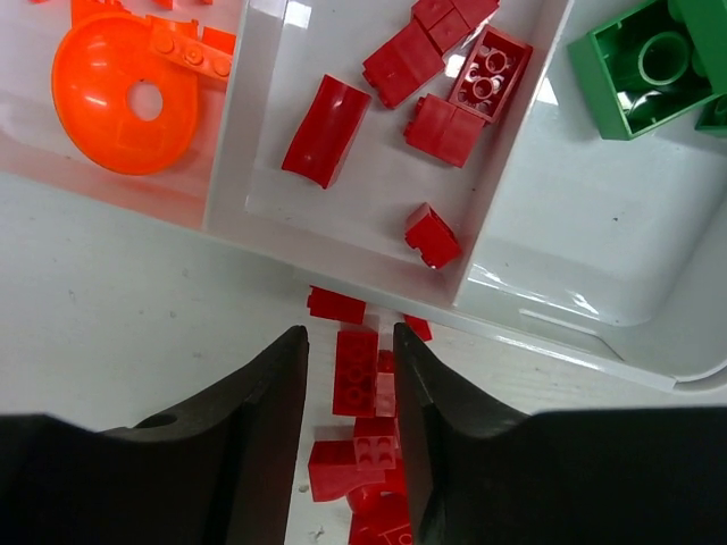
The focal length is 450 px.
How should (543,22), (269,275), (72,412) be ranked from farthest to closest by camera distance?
(72,412) → (269,275) → (543,22)

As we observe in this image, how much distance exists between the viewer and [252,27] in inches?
5.16

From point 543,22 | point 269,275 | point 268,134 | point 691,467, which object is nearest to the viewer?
point 691,467

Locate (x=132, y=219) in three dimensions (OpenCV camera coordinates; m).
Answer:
(-0.091, -0.022, 0.174)

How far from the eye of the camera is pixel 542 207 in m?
0.156

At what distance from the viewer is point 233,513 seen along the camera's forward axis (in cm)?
6.5

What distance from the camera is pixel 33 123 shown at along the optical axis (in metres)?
0.163

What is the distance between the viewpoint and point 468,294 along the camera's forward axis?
6.08 inches

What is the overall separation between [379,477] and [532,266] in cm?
10.4

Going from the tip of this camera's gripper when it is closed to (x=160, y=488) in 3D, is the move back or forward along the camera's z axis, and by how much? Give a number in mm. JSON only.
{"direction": "back", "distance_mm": 100}

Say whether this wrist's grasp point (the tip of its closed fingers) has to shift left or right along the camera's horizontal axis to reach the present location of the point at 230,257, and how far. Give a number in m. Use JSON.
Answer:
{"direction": "left", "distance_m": 0.048}

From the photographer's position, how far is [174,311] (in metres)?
0.185

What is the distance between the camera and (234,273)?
0.178 meters

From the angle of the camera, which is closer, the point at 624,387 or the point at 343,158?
the point at 343,158

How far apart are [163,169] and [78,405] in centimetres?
12.3

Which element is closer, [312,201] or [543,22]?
[543,22]

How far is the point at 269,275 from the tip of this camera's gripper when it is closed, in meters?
0.047

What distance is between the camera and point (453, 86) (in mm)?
137

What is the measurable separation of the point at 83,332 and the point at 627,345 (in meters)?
0.215

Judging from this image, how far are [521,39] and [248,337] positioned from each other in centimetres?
14.7

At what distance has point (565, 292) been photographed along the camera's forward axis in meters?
0.166

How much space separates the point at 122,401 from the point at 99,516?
0.611 feet

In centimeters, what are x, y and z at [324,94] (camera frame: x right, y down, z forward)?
(-1.3, -5.7, 14.1)

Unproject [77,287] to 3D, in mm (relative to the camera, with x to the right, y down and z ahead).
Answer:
(-120, 5, 185)

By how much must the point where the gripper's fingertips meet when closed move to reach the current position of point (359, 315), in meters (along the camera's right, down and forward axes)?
(0.003, -0.005, 0.015)

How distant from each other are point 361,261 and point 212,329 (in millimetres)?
77

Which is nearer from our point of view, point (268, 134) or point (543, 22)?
point (543, 22)
